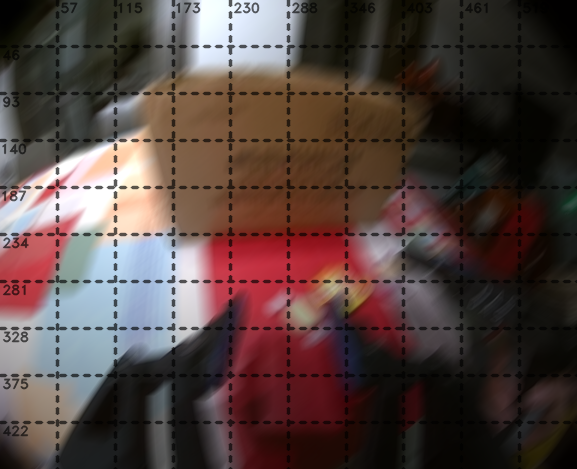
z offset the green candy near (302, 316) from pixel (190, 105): 4.5 cm
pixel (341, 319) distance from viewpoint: 9.6 cm
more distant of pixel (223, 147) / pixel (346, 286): pixel (346, 286)
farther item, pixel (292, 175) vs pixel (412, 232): pixel (412, 232)
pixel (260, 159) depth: 15.8 cm
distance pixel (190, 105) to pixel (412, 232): 28.1 cm
